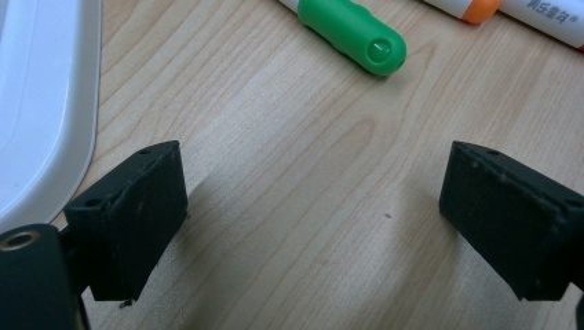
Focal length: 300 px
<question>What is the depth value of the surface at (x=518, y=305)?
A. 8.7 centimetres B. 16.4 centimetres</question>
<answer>A. 8.7 centimetres</answer>
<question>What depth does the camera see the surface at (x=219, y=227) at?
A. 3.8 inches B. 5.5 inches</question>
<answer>A. 3.8 inches</answer>
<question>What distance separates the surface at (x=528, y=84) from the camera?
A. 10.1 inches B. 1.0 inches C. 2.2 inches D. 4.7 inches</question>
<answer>D. 4.7 inches</answer>
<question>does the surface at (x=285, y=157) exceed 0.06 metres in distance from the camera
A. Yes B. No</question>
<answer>A. Yes</answer>
